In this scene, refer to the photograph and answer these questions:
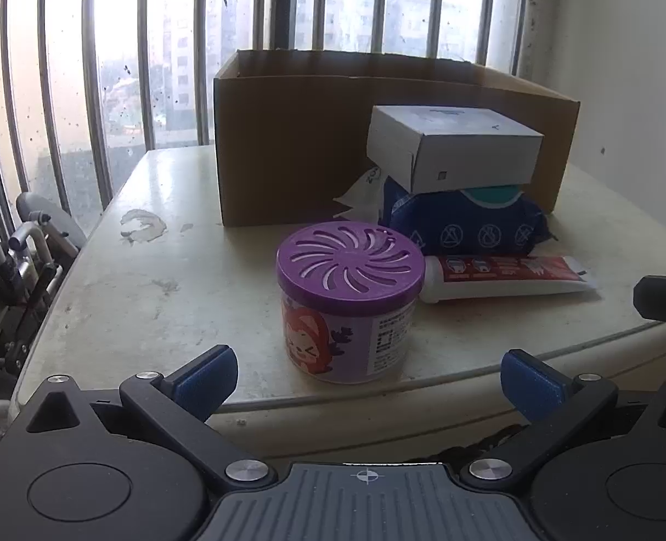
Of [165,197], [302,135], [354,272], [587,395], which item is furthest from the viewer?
[165,197]

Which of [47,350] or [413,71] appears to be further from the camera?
[413,71]

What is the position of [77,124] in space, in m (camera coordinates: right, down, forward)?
(-0.578, -0.318, 0.749)

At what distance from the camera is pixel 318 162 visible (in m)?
0.239

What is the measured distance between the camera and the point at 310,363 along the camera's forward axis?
0.167 m

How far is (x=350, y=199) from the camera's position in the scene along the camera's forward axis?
25.3 cm

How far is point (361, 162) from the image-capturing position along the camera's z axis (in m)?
0.247

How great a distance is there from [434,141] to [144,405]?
0.169 meters

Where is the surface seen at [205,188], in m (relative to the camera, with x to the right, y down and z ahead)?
(-0.108, -0.068, 0.330)

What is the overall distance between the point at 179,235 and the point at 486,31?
3.733 ft

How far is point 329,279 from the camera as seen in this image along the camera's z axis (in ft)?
0.498

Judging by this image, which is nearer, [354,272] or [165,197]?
[354,272]

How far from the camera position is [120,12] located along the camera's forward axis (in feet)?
2.168

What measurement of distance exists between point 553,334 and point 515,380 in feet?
0.335

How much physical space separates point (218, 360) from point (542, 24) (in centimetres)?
141.4

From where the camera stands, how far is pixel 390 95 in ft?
0.736

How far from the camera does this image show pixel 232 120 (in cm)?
21.9

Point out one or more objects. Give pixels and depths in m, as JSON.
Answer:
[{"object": "open cardboard box", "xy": [314, 141], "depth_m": 0.231}, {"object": "table", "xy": [160, 278], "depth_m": 0.233}, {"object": "toothpaste tube", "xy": [506, 275], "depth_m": 0.207}, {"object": "small carton", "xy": [456, 149], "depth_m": 0.194}, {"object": "air-freshener jar", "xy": [349, 300], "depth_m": 0.142}]
